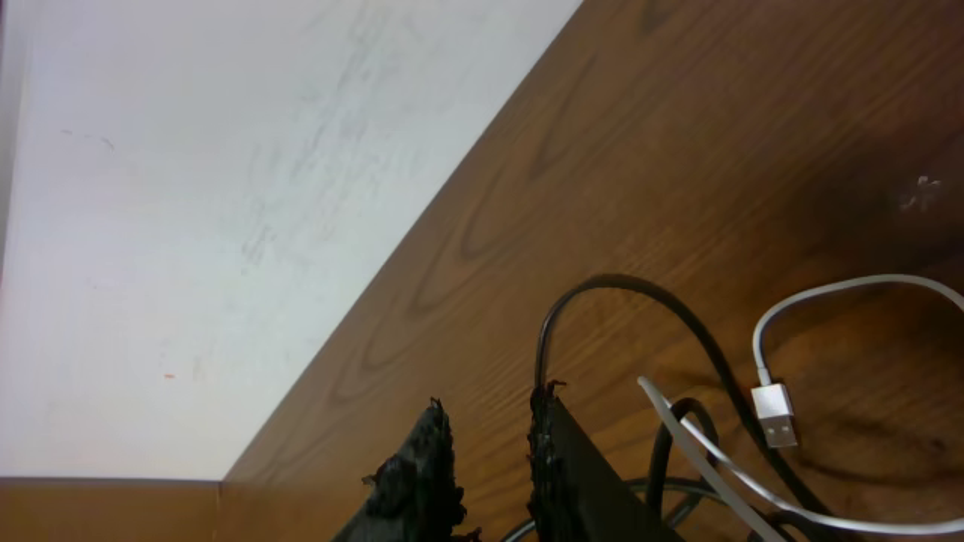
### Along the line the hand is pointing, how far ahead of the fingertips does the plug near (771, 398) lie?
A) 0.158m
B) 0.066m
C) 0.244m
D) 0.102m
D

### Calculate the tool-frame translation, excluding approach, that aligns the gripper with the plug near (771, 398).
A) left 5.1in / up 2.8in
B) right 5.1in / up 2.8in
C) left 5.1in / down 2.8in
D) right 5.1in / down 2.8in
D

